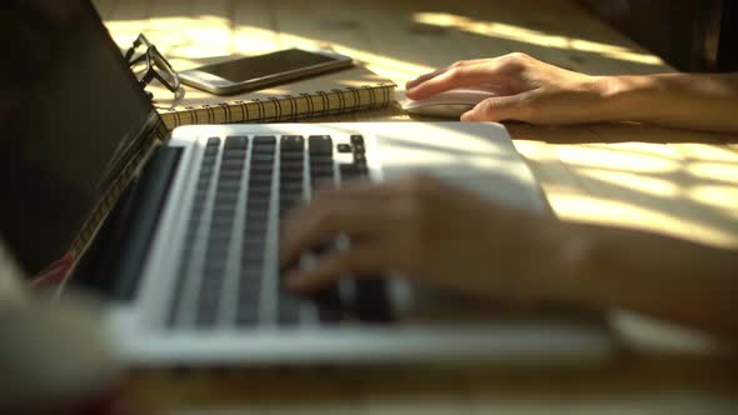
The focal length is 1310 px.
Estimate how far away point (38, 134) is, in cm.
97.0
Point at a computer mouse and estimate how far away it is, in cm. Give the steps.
Location: (450, 101)
Edges: (405, 110), (500, 90)
Apparent size = √((500 - 405)² + (110 - 90)²) = 97 px
Real size ≈ 9.2 cm
Depth = focal length · real size / apparent size = 1310 · 9.2 / 97 = 124.2 cm
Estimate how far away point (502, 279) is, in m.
0.85
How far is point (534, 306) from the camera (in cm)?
84.6
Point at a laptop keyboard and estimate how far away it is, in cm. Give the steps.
Location: (252, 235)
Edges: (242, 325), (289, 135)
Apparent size = √((289 - 242)² + (325 - 135)²) = 196 px
Real size ≈ 13.8 cm
Depth = focal length · real size / apparent size = 1310 · 13.8 / 196 = 92.2 cm
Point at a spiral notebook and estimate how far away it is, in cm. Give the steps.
Location: (278, 99)
Edges: (160, 111), (393, 89)
Apparent size = √((393 - 160)² + (111 - 89)²) = 234 px
Real size ≈ 22.0 cm
Depth = focal length · real size / apparent size = 1310 · 22.0 / 234 = 123.2 cm
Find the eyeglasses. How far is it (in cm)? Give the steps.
Location: (151, 66)
Edges: (133, 44), (176, 91)
Apparent size = √((176 - 133)² + (91 - 44)²) = 64 px
Real size ≈ 6.3 cm
Depth = focal length · real size / apparent size = 1310 · 6.3 / 64 = 129.0 cm
